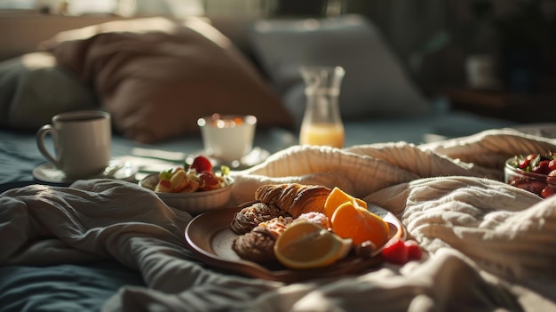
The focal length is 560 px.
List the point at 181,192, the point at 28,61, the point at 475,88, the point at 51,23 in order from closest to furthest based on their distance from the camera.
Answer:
the point at 181,192 → the point at 28,61 → the point at 51,23 → the point at 475,88

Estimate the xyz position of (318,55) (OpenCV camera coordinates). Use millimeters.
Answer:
(152, -379, 2117)

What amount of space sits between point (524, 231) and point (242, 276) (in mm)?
396

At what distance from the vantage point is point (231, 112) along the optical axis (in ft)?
5.92

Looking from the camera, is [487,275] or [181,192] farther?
[181,192]

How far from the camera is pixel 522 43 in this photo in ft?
9.61

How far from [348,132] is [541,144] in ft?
2.36

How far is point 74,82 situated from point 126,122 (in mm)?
259

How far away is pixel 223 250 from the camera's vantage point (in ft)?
2.82

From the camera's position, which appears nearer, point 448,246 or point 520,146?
point 448,246

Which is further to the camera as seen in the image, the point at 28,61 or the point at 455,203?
the point at 28,61

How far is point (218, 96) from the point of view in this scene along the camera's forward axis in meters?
1.80

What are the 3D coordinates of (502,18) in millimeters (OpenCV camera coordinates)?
(1234, -758, 3088)

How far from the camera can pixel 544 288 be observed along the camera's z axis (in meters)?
0.74

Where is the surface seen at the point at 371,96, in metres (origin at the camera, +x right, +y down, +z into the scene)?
(0.35, -0.22, 2.10)

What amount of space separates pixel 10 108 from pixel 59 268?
3.49 feet

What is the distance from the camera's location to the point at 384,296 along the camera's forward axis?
2.18 feet

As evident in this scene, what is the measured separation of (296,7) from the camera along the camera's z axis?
2.74m

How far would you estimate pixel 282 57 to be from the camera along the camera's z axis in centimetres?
214

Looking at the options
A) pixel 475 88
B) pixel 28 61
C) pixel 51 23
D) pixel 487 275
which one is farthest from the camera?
pixel 475 88

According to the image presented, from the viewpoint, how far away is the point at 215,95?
180 cm

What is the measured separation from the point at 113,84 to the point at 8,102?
1.06ft

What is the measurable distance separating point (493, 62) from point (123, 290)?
2.76m
